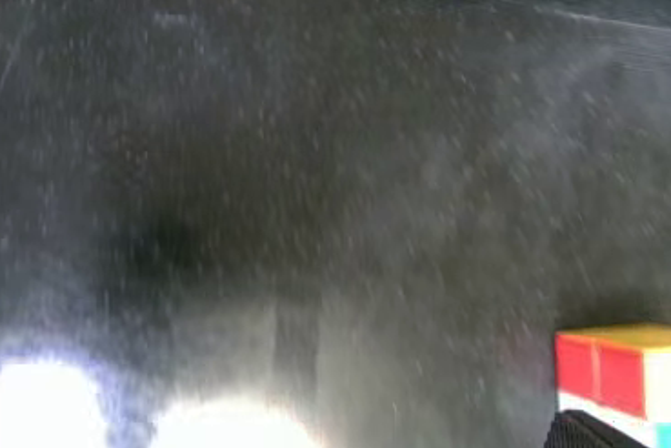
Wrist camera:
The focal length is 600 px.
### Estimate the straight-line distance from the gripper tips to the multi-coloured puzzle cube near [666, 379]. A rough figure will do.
My estimate: 19 centimeters.

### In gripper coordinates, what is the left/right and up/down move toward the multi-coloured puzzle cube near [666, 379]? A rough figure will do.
It's 15 centimeters right and 8 centimeters down.

